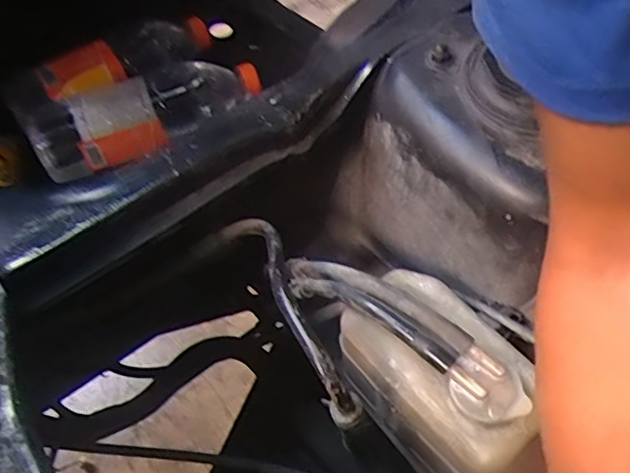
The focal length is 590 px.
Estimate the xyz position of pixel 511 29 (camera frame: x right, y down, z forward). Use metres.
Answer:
(0.080, -0.084, 0.239)

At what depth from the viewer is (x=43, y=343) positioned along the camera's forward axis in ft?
1.23

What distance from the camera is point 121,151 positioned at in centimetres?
62.3

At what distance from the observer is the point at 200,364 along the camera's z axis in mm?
570

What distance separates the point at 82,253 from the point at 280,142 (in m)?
0.14

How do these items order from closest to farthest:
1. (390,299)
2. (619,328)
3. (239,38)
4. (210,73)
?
(619,328) → (390,299) → (210,73) → (239,38)

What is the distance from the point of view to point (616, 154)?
237 mm

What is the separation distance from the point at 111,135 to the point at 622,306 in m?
0.49

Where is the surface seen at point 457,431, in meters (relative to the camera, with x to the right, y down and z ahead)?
(0.083, 0.114, 0.343)

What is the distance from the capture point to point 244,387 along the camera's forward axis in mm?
1113

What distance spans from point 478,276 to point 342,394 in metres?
0.14

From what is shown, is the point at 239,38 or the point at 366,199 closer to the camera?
the point at 366,199

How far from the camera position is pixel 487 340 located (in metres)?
0.37

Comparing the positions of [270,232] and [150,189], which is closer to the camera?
[150,189]

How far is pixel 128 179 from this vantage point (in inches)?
13.32

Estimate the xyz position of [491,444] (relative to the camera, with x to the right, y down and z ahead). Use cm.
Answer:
(10.0, 11.8, 33.4)

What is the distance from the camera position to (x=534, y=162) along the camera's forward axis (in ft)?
1.14

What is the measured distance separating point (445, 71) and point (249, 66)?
1.083 ft

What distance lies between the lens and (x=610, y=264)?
281 millimetres

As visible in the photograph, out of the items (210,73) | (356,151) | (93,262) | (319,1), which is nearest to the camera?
(93,262)

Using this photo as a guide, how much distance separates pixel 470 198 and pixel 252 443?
0.31 m

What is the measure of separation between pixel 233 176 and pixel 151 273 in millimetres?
94

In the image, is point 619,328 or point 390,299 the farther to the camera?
point 390,299
